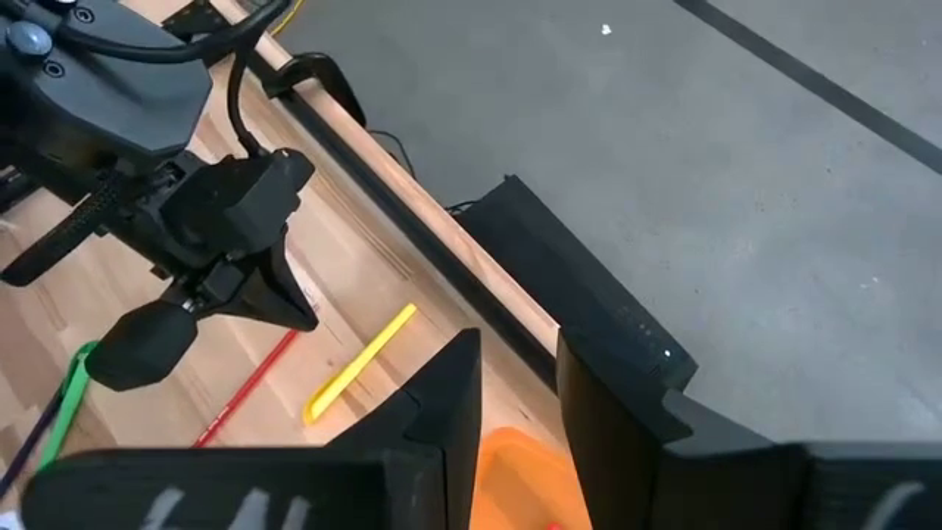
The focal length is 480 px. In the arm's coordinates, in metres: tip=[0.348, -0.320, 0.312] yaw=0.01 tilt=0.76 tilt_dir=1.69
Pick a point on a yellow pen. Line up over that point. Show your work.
Yellow pen: pixel (326, 396)
Spot straight below the gripper: (529, 430)
Offset right in the picture ≈ -0.179 m
Offset up in the picture ≈ 0.028 m
Picture right, in the arm's axes = (cos(yaw), sin(yaw)) = (cos(0.01), sin(0.01)) = (1.000, 0.010)
Picture up, in the arm's axes = (-sin(yaw), cos(yaw)) = (-0.010, 1.000)
Move = offset right * picture right + offset up * picture up = -0.179 * (1.000, 0.010) + 0.028 * (-0.010, 1.000) = (-0.179, 0.026) m
New position = tip + move = (0.348, -0.320) + (-0.179, 0.026) = (0.169, -0.294) m
Length of the move = sqrt((-0.179)^2 + 0.026^2) = 0.181 m
Lined up before the move (within 0.02 m)? 0.181 >= 0.02, so no
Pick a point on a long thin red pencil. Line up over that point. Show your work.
Long thin red pencil: pixel (208, 435)
Spot straight below the gripper: (529, 430)
Offset right in the picture ≈ -0.285 m
Offset up in the picture ≈ -0.005 m
Picture right, in the arm's axes = (cos(yaw), sin(yaw)) = (cos(0.01), sin(0.01)) = (1.000, 0.010)
Picture up, in the arm's axes = (-sin(yaw), cos(yaw)) = (-0.010, 1.000)
Move = offset right * picture right + offset up * picture up = -0.285 * (1.000, 0.010) + (-0.005) * (-0.010, 1.000) = (-0.285, -0.008) m
New position = tip + move = (0.348, -0.320) + (-0.285, -0.008) = (0.063, -0.328) m
Length of the move = sqrt((-0.285)^2 + (-0.008)^2) = 0.285 m
Lined up before the move (within 0.02 m)? 0.285 >= 0.02, so no
